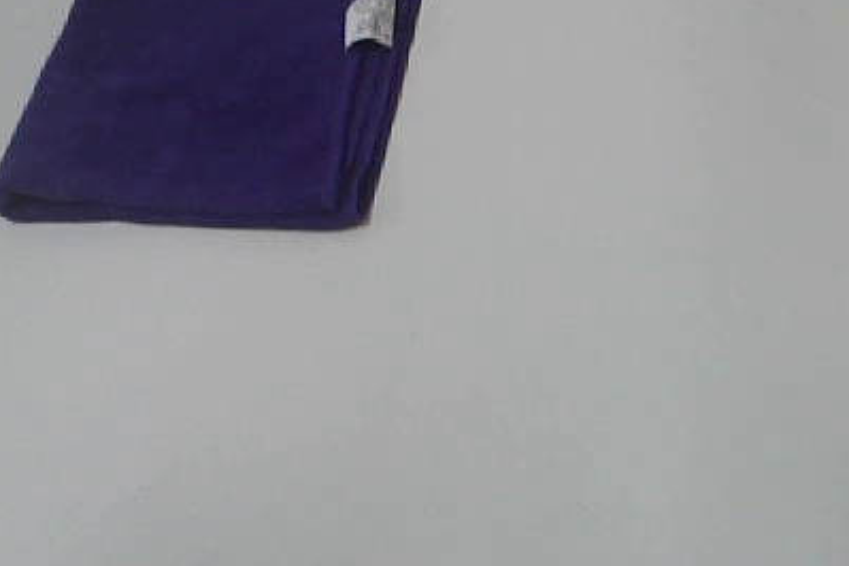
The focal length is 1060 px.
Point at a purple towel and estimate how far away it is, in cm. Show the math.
Position in the image: (203, 94)
Opposite edges: (40, 79), (399, 88)
Size in pixels = √((399 - 40)² + (88 - 79)²) = 359 px
Actual size ≈ 16.3 cm
Depth = focal length · actual size / size in pixels = 1060 · 16.3 / 359 = 48.1 cm
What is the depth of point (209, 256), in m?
0.449
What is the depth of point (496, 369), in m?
0.416
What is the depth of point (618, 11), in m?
0.506
